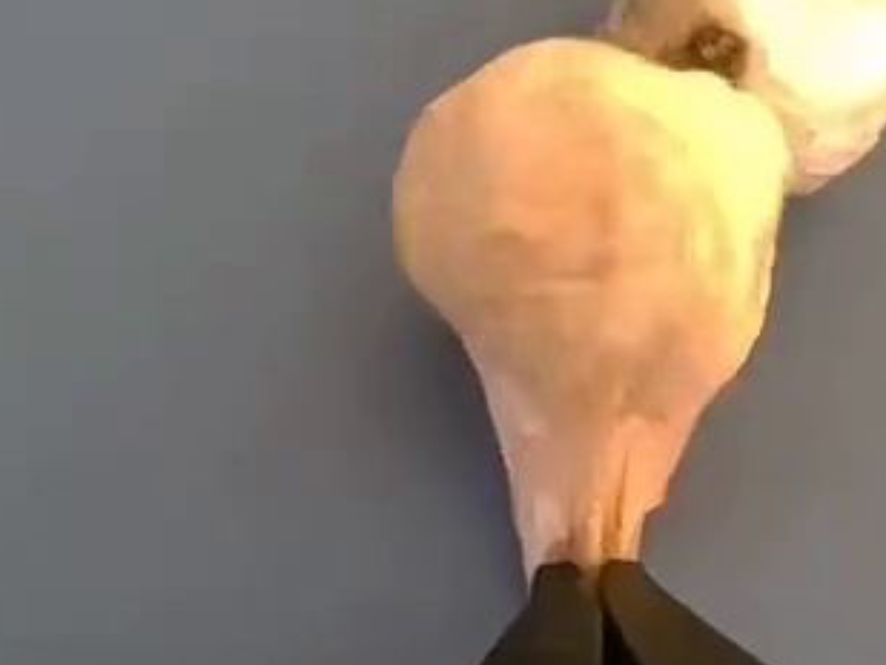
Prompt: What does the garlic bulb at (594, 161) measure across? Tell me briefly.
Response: Edge to edge, the garlic bulb at (594, 161) spans 3.9 cm.

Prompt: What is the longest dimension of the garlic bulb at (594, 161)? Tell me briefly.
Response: The length of the garlic bulb at (594, 161) is about 5.9 cm.

